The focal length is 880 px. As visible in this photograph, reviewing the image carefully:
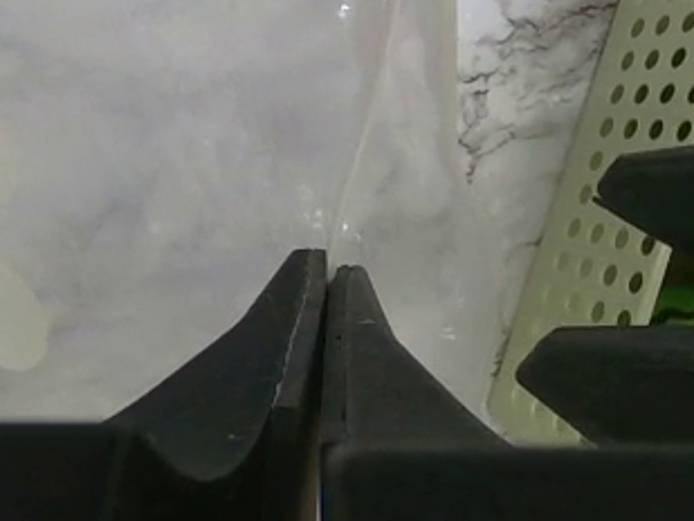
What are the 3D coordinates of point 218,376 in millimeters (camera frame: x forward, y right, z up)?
(93, -13, -12)

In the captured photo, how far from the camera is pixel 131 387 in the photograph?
330mm

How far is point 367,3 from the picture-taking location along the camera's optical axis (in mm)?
337

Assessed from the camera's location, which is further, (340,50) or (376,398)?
(340,50)

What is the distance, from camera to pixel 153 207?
32.0 centimetres

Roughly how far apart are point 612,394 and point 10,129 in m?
0.227

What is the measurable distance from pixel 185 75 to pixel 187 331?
95mm

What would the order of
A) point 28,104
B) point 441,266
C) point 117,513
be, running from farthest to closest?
1. point 441,266
2. point 28,104
3. point 117,513

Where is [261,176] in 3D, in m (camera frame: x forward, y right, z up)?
(0.334, -0.032, 0.032)

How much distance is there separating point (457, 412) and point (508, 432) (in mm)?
312

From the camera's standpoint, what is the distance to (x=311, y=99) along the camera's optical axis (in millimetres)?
336

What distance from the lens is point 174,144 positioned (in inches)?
12.55

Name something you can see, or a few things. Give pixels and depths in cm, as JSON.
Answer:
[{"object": "zip-top bag", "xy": [43, 75], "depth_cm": 29.7}]

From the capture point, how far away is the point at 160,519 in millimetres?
43

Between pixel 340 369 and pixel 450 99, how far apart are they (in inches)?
10.95

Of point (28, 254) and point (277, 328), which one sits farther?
point (28, 254)

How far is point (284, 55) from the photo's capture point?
12.93 inches

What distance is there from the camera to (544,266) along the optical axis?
378mm
